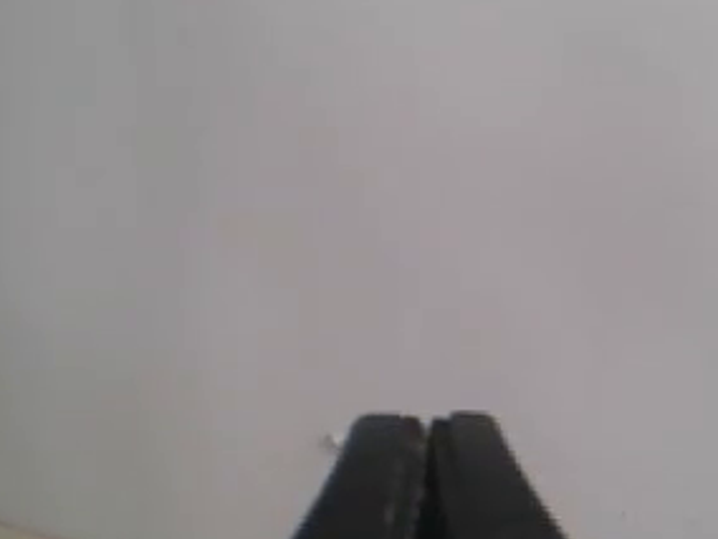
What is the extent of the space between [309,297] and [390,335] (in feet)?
0.171

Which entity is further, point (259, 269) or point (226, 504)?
point (226, 504)

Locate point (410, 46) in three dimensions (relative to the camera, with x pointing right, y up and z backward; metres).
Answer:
(0.026, 0.113, -0.623)

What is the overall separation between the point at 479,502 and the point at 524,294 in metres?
0.548

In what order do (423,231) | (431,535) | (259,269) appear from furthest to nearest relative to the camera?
(259,269), (423,231), (431,535)

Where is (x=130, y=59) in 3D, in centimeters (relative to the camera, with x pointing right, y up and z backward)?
(-13.0, 11.9, -70.7)

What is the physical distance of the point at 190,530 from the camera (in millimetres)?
814

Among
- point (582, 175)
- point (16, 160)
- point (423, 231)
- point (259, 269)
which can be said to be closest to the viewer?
point (582, 175)

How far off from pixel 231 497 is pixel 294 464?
0.058 m

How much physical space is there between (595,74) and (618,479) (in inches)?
8.49

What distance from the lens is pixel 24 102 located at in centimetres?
75.3

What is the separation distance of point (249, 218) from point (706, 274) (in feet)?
0.845

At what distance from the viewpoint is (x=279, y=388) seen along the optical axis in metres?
0.739

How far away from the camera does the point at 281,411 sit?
2.441ft

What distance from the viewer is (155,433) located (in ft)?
2.622

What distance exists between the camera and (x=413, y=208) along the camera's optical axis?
0.654m

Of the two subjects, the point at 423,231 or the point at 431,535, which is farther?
the point at 423,231

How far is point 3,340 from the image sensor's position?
0.833 m

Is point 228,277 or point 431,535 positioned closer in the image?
point 431,535

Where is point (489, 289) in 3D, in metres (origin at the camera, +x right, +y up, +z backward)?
(0.068, -0.011, -0.651)

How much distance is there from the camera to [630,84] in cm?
57.6

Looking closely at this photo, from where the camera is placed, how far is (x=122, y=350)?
2.581ft

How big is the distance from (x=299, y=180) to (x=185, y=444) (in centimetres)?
20.2
